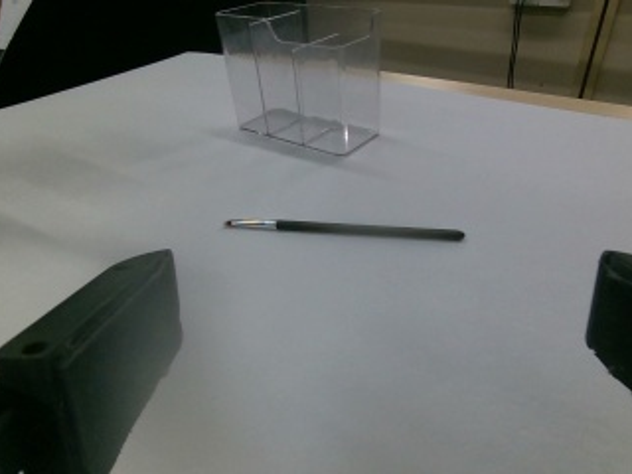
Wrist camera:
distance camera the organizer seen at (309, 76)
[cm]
32.2 cm.
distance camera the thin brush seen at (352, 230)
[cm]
26.5 cm.
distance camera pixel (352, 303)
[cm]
21.8 cm.
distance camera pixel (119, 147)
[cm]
40.3 cm.
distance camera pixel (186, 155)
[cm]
37.6 cm.
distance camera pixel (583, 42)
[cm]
124.7 cm.
